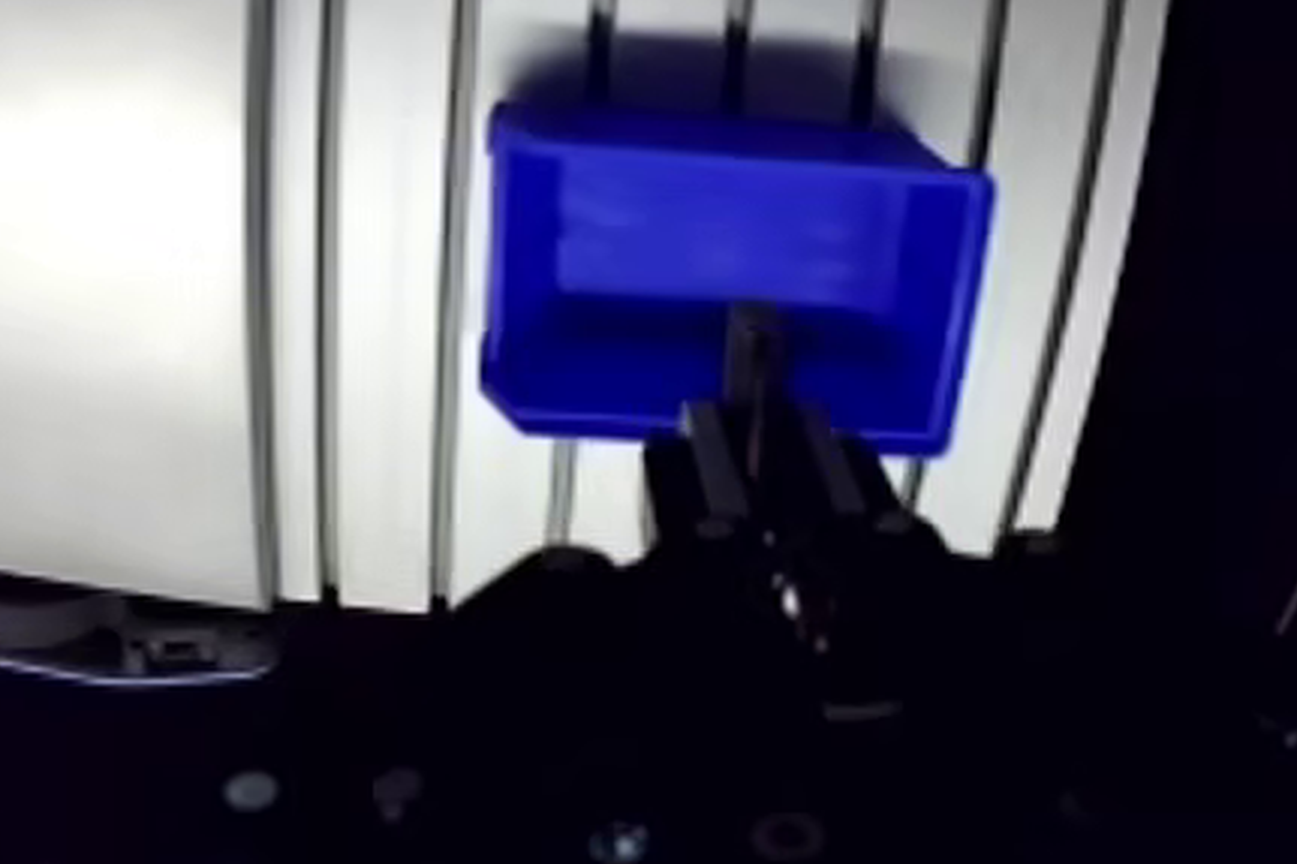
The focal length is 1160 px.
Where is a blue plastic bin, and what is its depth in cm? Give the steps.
Location: (669, 218)
Edges: (492, 267), (976, 294)
Apparent span = sqrt((976 - 492)**2 + (294 - 267)**2) = 485 px
Physical span ~ 17.0 cm
Distance from the camera = focal length * physical span / apparent span = 1160 * 17.0 / 485 = 40.7 cm
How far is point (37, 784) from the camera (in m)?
1.819
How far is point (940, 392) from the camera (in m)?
0.387
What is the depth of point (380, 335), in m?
0.461
